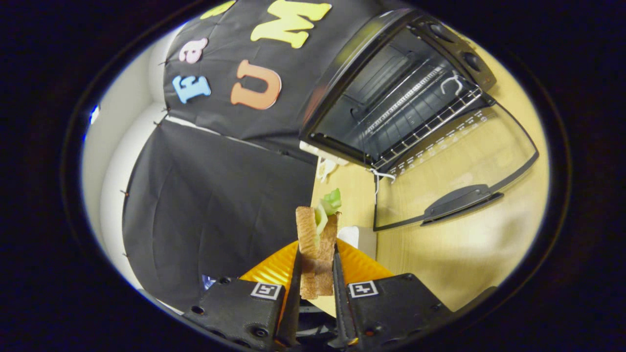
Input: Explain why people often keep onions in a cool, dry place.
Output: Cool, dry conditions help keep onions from sprouting or rotting.
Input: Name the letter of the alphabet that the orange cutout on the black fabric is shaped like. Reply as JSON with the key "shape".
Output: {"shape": "U"}
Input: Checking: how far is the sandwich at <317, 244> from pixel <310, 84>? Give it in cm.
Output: around 72.3 cm
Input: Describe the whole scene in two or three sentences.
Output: A two-fingered gripper holds a piece of brown bread with something green, in front of a light wooden surface. A black toaster oven with its glass door open sits on the right. Black fabric decorated with colorful letters hangs in the background.
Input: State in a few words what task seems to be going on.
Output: Handling a sandwich near a toaster oven
